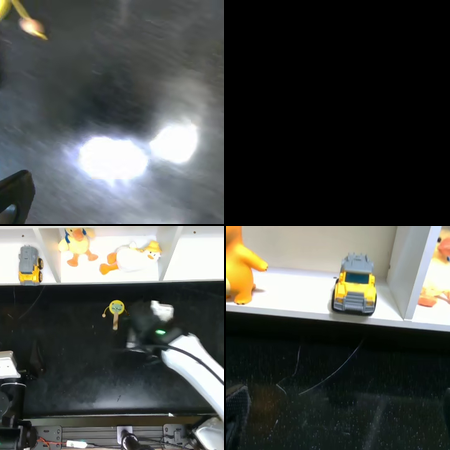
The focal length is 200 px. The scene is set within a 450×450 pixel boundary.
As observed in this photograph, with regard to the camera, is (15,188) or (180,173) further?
(180,173)

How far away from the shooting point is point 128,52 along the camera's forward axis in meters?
0.170

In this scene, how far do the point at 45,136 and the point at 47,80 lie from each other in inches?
1.85

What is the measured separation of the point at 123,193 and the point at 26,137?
0.097 meters

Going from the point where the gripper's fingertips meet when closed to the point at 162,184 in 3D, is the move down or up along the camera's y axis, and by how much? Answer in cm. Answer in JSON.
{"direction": "down", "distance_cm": 3.6}

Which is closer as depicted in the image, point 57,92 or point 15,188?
point 15,188

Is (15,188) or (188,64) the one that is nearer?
(15,188)

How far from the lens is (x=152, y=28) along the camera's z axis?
0.552 ft

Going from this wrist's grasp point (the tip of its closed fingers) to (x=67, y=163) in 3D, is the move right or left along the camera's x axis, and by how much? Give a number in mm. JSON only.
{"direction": "left", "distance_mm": 47}

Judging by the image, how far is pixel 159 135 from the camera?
17.7 cm

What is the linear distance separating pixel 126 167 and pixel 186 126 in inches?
2.56

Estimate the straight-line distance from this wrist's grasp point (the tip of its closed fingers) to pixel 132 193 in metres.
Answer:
0.095

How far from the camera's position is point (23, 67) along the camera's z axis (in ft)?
0.564

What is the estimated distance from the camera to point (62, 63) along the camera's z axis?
17.2cm

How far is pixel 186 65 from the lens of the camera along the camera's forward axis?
171 mm

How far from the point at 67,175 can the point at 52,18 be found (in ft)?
0.429

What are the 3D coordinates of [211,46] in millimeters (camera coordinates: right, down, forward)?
(86, -56, 170)

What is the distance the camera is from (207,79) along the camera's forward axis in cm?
17.2

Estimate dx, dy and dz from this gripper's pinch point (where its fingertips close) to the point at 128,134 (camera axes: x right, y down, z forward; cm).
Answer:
(0.5, -1.2, 7.9)

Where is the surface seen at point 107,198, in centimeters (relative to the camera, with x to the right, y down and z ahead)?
(-0.3, 7.8, 18.4)

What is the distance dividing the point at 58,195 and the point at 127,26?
0.516 ft

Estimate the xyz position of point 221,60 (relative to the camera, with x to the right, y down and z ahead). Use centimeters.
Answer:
(9.6, -4.5, 17.1)

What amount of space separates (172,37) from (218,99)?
0.068 metres

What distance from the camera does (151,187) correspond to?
0.600 feet

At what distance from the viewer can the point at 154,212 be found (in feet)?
0.607
